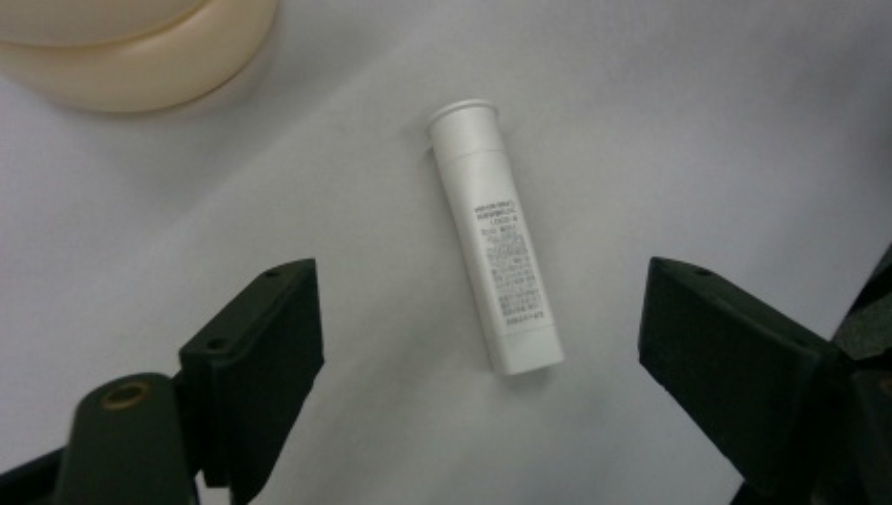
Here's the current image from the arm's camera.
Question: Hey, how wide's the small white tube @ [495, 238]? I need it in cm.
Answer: Approximately 2.2 cm.

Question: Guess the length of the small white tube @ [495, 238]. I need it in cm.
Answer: Approximately 9.1 cm.

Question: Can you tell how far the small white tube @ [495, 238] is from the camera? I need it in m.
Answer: Approximately 0.145 m.

